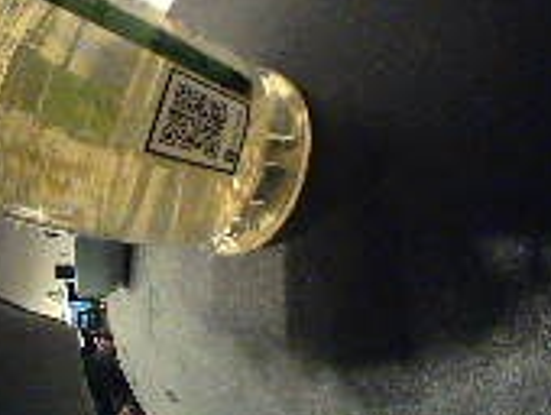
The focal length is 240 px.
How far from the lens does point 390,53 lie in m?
0.070

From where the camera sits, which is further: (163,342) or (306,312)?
(163,342)

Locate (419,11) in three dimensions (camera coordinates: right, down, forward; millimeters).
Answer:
(49, -68, 60)

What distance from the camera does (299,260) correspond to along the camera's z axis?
9.3 cm

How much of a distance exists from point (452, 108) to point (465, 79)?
10mm

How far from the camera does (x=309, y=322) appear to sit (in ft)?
0.289

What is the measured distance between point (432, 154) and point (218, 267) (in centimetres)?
11.2

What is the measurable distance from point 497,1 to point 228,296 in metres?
0.163

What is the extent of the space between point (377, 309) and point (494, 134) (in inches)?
2.37

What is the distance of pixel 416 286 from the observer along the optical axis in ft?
0.203

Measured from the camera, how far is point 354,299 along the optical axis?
76 millimetres

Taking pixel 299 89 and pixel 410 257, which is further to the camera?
pixel 299 89

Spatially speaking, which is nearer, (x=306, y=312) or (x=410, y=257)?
(x=410, y=257)

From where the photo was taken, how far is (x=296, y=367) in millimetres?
91

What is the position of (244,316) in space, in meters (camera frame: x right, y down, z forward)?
(-0.015, 0.050, 0.114)

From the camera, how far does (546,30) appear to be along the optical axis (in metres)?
0.030

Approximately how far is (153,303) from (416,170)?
9.03 inches

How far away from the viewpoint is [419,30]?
6.1 centimetres

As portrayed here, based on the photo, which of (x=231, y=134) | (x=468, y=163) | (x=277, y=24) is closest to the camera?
(x=468, y=163)

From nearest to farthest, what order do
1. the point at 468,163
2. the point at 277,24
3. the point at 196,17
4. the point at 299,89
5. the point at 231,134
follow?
the point at 468,163 < the point at 231,134 < the point at 299,89 < the point at 277,24 < the point at 196,17

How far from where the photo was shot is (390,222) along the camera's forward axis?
6.9 cm

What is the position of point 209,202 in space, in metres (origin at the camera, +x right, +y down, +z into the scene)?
(-0.021, -0.001, 0.080)

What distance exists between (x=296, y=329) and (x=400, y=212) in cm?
5.8
